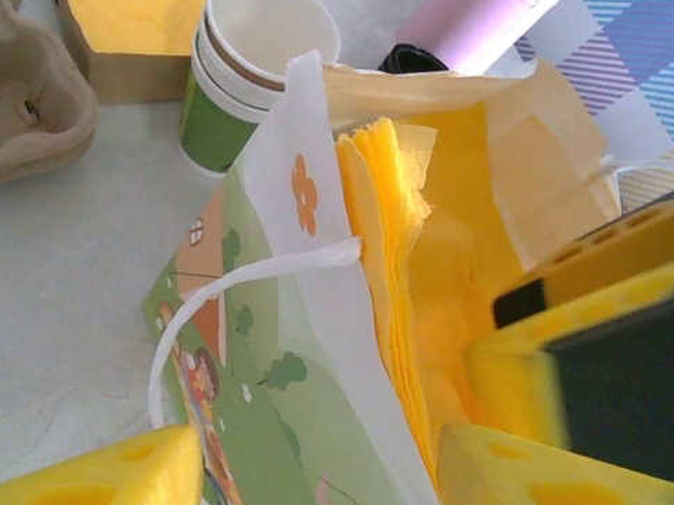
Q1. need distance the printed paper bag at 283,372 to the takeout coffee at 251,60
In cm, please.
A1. 20.9 centimeters.

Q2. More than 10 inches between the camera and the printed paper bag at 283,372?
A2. No.

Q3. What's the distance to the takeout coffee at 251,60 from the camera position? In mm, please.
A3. 322 millimeters.

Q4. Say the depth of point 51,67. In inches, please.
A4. 13.6 inches.

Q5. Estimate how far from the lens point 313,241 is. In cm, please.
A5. 15.4 centimeters.

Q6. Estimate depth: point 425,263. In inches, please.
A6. 9.2 inches.

